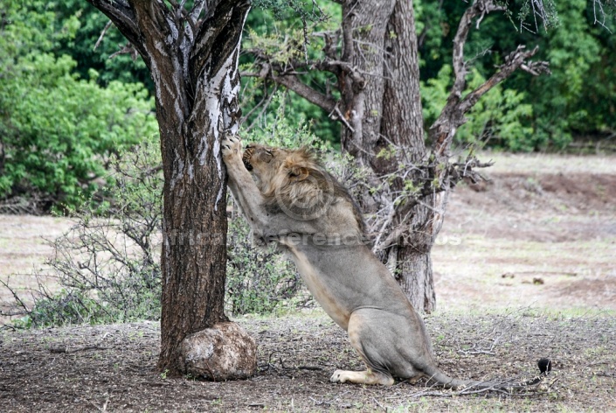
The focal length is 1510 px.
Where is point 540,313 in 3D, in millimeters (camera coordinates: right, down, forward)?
(3151, 1451, 20406)

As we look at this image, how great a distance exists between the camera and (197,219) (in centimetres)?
1222

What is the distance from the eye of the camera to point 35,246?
3027cm

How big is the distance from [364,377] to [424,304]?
9.73 meters

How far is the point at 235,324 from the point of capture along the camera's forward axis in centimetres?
1286

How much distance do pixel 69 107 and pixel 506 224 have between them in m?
14.0

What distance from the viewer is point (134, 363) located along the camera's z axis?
13.4m

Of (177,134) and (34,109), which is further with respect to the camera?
(34,109)

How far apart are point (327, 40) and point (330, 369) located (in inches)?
355

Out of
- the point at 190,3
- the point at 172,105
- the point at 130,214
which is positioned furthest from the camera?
the point at 190,3

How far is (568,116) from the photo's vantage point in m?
67.9

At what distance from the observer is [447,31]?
225 ft

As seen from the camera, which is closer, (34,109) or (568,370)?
(568,370)

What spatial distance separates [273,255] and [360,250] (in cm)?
626

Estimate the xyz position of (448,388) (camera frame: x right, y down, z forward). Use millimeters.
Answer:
(1178, 1526, 12609)

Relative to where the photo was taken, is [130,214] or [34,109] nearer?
[130,214]

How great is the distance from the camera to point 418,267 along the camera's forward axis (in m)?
22.2

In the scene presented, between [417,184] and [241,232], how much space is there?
3.16 metres

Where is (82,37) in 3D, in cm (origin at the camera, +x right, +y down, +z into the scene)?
(-855, -641, 5709)

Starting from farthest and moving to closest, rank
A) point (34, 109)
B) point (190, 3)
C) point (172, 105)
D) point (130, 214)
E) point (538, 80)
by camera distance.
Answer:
point (538, 80) > point (190, 3) > point (34, 109) > point (130, 214) > point (172, 105)

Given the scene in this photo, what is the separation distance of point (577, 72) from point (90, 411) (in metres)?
54.9

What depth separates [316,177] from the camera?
544 inches

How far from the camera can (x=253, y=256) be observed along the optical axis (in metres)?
19.7
